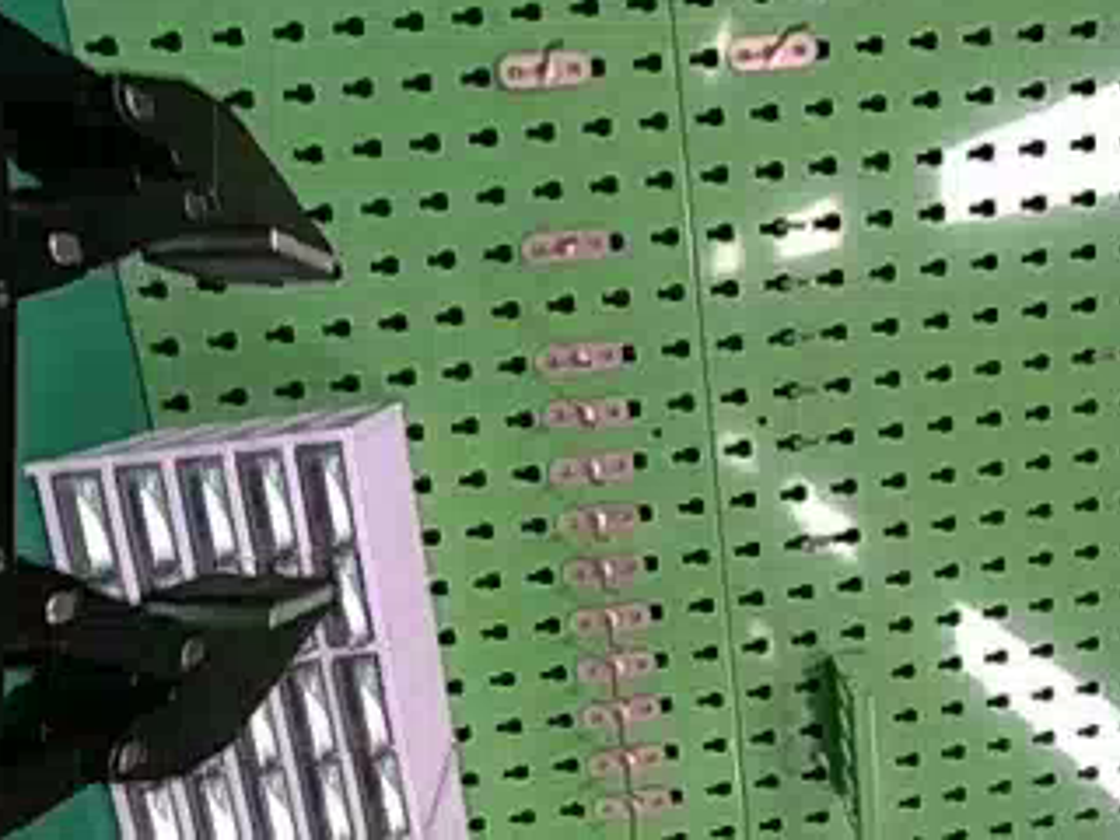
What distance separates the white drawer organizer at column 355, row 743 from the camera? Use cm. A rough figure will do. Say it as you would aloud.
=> Fifty-six centimetres
